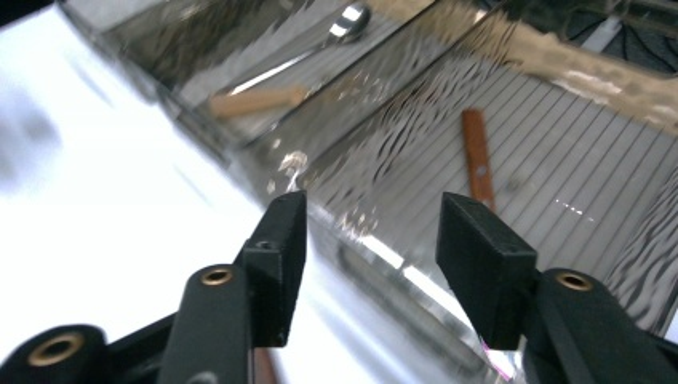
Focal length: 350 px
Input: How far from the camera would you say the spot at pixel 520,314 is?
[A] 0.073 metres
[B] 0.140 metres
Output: [A]
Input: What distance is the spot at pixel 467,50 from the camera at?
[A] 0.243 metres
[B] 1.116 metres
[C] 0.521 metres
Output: [A]
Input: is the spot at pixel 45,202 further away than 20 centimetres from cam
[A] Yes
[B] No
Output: [A]
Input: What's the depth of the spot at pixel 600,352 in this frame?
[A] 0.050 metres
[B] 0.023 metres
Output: [A]
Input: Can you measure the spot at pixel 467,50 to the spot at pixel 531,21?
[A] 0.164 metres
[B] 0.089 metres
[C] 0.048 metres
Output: [B]
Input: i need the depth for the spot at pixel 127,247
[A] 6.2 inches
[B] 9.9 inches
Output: [B]
